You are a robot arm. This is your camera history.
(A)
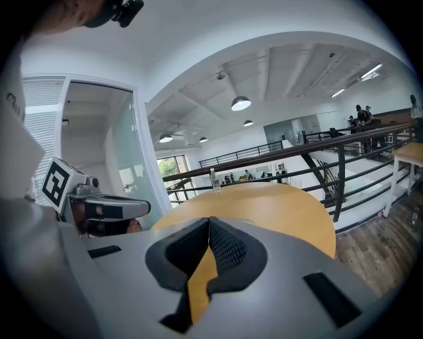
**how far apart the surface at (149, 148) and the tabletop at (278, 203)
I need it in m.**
1.43 metres

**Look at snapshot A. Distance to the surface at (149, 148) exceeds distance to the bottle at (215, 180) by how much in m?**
0.27 metres

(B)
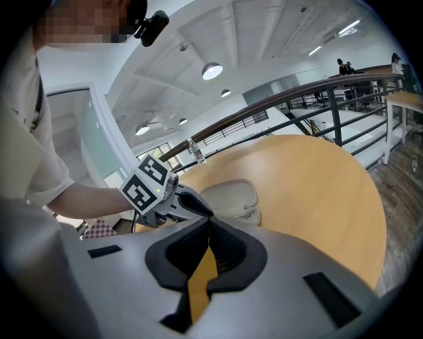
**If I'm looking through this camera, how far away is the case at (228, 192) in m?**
0.26 metres

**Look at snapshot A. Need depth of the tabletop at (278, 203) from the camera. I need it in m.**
0.47 metres

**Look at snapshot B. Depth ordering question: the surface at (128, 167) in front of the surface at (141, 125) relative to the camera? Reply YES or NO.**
YES

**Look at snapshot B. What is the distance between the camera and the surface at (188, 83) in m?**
3.54 metres

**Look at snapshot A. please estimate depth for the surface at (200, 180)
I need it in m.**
6.61 metres

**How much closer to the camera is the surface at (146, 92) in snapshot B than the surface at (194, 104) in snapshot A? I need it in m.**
1.06 metres

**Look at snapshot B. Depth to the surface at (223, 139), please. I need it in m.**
5.82 metres

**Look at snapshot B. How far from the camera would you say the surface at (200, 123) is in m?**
5.84 metres

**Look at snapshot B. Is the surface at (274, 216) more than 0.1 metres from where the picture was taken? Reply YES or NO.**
YES

